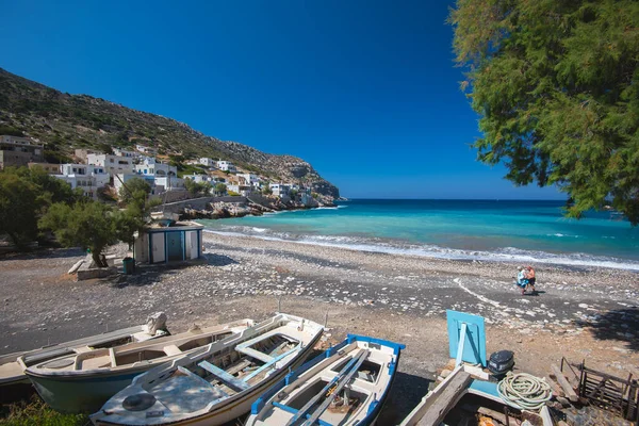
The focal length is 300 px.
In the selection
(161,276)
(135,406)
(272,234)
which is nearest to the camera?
(135,406)

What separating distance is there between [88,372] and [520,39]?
10451mm

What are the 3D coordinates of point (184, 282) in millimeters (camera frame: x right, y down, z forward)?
(-6305, 3265, 14203)

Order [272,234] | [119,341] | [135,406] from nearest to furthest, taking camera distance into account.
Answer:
[135,406]
[119,341]
[272,234]

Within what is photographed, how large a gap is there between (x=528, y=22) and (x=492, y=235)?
35.6m

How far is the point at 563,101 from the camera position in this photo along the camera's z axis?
5707mm

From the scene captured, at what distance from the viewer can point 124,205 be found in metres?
50.7

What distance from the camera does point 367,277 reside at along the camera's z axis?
52.9 ft

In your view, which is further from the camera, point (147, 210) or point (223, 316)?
point (147, 210)

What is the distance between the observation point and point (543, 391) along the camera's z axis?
16.1 feet

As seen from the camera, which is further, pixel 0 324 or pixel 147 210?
pixel 147 210

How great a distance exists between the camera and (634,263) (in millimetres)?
21781

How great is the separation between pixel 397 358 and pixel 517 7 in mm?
7614

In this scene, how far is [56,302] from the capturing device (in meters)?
11.2

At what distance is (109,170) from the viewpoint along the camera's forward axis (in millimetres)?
65875

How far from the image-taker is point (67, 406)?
4996mm

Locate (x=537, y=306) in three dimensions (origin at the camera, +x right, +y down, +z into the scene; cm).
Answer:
(845, 362, 1177)

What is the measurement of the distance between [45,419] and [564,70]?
10.4 metres

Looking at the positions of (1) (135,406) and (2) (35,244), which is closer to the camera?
(1) (135,406)

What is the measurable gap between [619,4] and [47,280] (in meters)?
20.5

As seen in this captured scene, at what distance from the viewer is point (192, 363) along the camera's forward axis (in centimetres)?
568

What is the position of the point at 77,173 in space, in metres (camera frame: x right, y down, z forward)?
(-46.46, -7.66, 58.19)

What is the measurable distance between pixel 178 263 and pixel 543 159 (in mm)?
17548
